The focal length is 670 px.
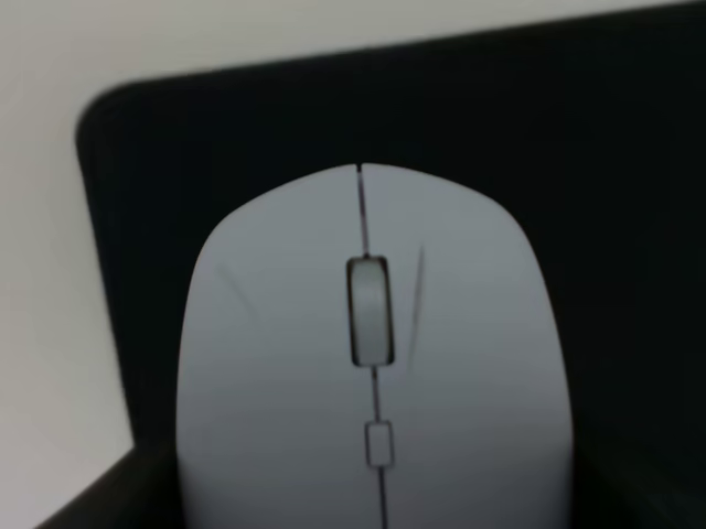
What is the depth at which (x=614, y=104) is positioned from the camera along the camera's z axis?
209mm

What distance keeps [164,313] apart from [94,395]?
1.25 inches

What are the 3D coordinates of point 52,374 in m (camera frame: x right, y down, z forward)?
(-0.088, 0.033, 0.198)

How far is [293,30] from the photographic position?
0.198m

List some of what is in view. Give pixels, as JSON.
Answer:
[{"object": "mouse", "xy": [375, 364]}]

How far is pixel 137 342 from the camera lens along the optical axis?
20.0 cm

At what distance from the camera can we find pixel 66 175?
0.635 ft

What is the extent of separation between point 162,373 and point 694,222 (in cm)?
17.2

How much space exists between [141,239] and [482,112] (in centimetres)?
10.9

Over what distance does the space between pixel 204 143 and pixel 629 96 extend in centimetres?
13.0

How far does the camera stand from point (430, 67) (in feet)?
0.663

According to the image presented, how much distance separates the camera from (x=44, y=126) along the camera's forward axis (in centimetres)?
19.2

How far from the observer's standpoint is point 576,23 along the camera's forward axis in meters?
0.206

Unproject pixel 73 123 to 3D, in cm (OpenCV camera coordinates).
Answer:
(-7.9, -3.9, 19.2)

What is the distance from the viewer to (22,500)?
7.89 inches
